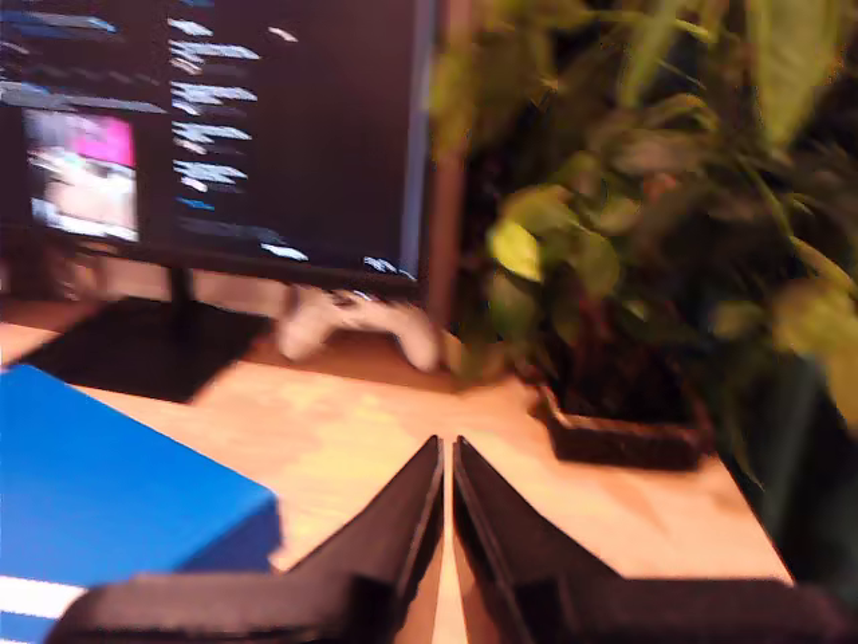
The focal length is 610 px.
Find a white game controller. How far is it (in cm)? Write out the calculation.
Position in the image: (323, 311)
Endpoints: (281, 322), (436, 335)
Size in pixels = √((436 − 281)² + (335 − 322)²) = 156 px
Actual size ≈ 15.8 cm
Distance from the camera = focal length × actual size ÷ size in pixels = 610 × 15.8 ÷ 156 = 61.8 cm
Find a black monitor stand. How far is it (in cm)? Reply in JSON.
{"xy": [141, 348], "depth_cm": 59.5}
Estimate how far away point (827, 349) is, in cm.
36.6
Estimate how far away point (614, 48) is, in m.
0.46
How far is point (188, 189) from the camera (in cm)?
49.1
